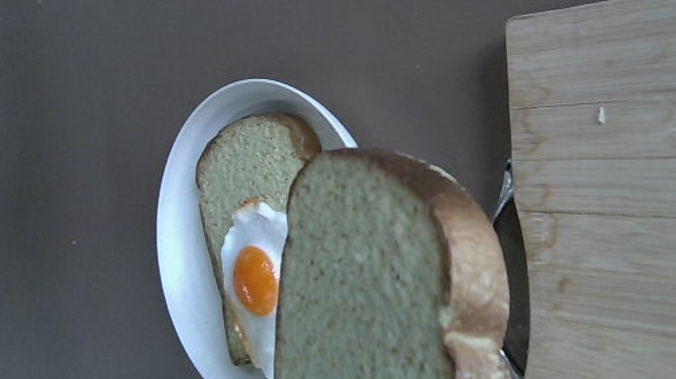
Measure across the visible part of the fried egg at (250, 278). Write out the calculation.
Actual size ≈ 9.0 cm
Edges: (244, 348), (258, 200)
Size in pixels = √((258 - 244)² + (348 - 200)²) = 149 px
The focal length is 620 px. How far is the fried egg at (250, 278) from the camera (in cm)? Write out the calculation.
Depth = focal length · actual size / size in pixels = 620 · 9.0 / 149 = 37.4 cm
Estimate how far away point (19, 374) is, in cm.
64.2
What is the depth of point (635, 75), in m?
0.244
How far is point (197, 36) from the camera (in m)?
0.443
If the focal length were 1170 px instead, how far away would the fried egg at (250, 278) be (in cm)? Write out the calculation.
Depth = focal length · actual size / size in pixels = 1170 · 9.0 / 149 = 70.7 cm
